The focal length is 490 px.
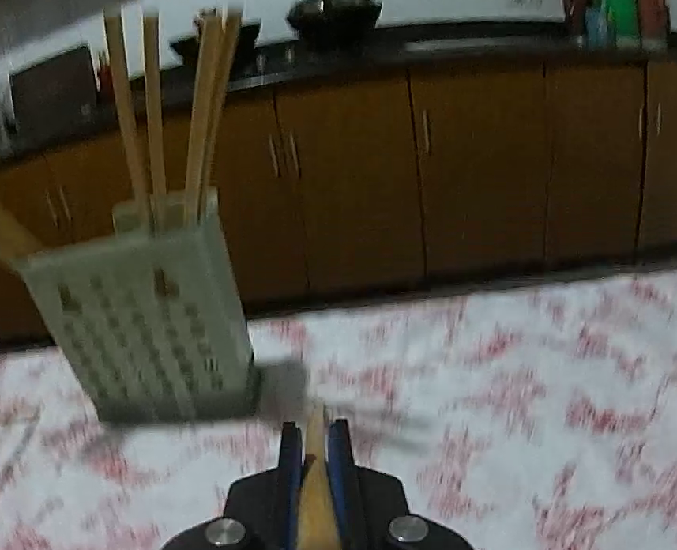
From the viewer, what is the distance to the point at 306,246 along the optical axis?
5.013 feet

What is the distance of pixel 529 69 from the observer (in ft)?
4.170

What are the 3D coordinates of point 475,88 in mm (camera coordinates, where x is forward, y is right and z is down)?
(1304, 401, -545)

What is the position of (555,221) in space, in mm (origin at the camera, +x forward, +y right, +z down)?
(1501, 723, -188)

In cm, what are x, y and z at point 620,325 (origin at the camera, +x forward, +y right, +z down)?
(35.7, 23.7, 3.8)

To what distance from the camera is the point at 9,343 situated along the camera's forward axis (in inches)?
65.98

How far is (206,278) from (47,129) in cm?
173.4

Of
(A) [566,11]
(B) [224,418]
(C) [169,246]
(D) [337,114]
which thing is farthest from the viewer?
(A) [566,11]

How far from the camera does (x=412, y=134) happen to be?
136.8cm

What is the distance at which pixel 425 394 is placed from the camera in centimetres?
32.5

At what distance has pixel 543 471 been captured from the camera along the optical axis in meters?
0.251

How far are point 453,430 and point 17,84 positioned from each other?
7.263 ft

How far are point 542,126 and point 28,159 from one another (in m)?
1.631

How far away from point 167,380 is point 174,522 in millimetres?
99

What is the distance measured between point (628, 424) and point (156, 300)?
311 millimetres

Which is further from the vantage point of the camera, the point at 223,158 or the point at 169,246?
the point at 223,158

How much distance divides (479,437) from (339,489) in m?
0.218

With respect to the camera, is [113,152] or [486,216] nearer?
[113,152]

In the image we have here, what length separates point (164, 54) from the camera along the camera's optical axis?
5.647 feet

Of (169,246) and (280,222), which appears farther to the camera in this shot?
(280,222)

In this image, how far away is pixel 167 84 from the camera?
171.7 cm

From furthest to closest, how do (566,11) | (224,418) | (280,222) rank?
(566,11) > (280,222) > (224,418)

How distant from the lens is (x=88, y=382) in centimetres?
31.3
